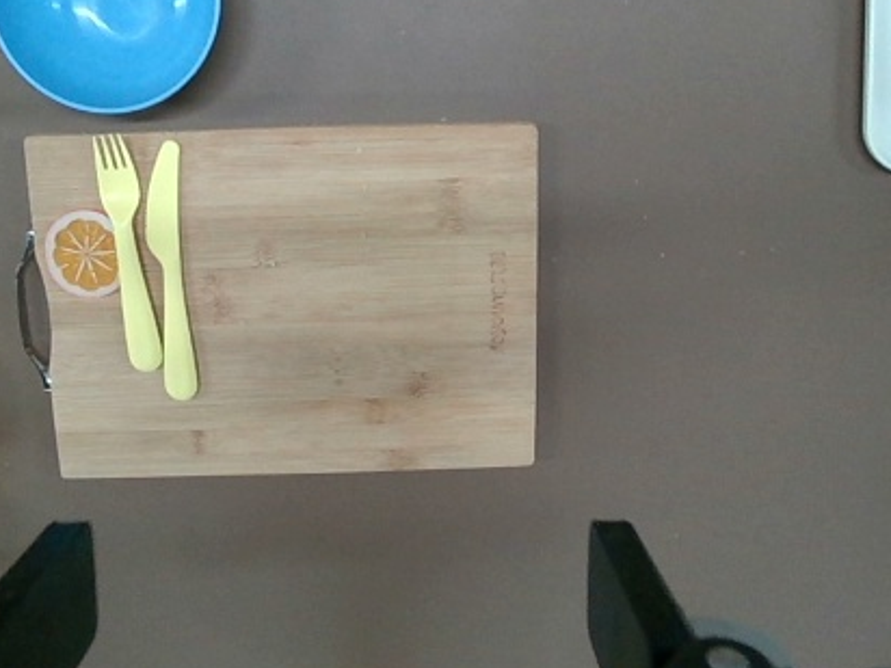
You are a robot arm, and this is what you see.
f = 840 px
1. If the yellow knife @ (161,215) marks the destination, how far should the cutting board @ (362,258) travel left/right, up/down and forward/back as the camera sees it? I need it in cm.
12.9 left, then 2.8 up, then 1.1 back
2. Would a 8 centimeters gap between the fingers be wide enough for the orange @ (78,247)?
yes
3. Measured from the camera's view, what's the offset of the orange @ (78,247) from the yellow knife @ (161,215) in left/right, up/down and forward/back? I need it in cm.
5.5 left, then 2.1 down, then 0.4 forward
